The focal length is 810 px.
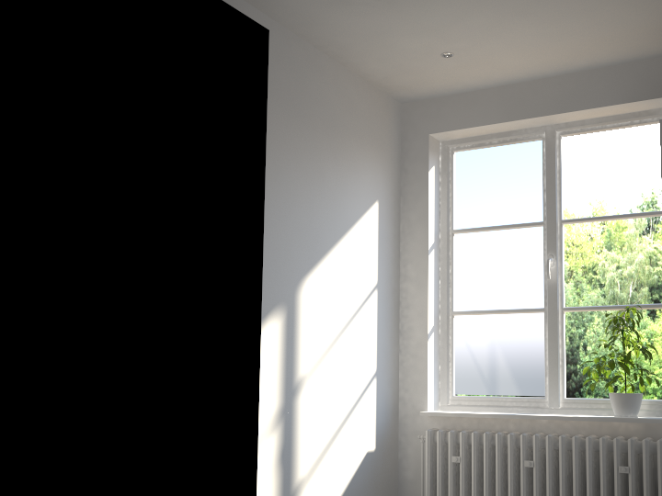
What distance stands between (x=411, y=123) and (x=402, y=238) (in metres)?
0.66

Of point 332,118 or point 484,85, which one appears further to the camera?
point 484,85

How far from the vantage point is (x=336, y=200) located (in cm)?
403

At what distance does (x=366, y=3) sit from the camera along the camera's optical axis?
350 cm

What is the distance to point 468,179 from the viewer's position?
182 inches

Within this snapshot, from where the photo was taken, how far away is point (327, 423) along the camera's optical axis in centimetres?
381

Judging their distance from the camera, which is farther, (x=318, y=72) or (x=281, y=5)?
(x=318, y=72)

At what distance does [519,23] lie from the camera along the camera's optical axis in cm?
365

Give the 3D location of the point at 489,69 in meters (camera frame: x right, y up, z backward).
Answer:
(0.81, 0.91, -4.17)

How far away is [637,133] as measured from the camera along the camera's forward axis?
12.1m

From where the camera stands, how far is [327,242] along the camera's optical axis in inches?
155

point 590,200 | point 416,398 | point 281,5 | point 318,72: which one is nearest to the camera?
point 281,5

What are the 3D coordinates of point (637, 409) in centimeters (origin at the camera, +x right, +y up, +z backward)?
(144, -76, -374)

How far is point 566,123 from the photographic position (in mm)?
4321

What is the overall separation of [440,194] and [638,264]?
8098 millimetres

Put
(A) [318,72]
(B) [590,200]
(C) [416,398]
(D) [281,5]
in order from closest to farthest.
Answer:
(D) [281,5] < (A) [318,72] < (C) [416,398] < (B) [590,200]

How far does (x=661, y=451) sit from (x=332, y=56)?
7.92 ft

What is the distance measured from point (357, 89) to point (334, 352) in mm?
1383

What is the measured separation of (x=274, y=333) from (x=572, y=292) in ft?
29.7

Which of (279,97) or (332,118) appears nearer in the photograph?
(279,97)

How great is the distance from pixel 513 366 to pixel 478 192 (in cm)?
100

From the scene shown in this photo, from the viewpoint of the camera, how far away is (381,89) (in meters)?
4.49

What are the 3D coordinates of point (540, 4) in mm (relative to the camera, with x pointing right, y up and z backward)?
(883, 1027, -3464)
